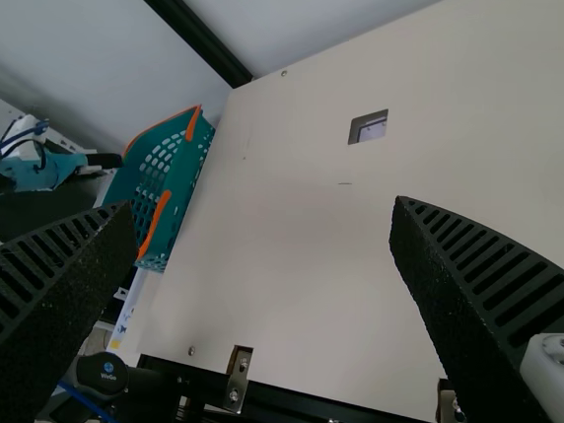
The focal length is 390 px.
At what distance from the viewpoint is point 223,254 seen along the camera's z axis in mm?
653

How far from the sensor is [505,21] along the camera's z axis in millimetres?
511

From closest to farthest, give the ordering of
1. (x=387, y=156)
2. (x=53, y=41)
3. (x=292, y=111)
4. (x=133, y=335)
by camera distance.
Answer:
1. (x=387, y=156)
2. (x=292, y=111)
3. (x=133, y=335)
4. (x=53, y=41)

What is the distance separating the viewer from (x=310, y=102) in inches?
27.52

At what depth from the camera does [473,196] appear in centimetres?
42.8

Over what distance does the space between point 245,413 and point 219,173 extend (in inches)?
17.77

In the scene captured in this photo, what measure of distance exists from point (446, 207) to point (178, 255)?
49.0 centimetres

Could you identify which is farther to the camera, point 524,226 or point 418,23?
point 418,23

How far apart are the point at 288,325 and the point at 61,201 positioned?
104.9 cm

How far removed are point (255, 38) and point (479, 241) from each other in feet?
2.73

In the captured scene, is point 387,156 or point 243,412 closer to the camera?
point 243,412

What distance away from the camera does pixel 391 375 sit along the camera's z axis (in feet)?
1.29

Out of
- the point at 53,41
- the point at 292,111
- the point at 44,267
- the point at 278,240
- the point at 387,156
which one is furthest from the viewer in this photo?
the point at 53,41

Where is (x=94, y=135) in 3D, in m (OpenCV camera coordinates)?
(-0.666, -0.269, 1.374)

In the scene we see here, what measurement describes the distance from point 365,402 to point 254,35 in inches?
28.35

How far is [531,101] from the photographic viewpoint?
436mm

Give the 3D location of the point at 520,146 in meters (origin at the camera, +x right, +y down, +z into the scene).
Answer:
(0.263, -0.072, 0.421)

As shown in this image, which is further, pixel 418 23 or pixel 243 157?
pixel 243 157

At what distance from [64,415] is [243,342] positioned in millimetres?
222

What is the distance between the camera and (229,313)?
22.82 inches

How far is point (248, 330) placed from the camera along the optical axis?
1.772ft

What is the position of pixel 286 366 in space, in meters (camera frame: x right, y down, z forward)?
(0.005, 0.191, 0.475)

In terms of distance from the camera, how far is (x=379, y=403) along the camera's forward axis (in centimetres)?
38.8
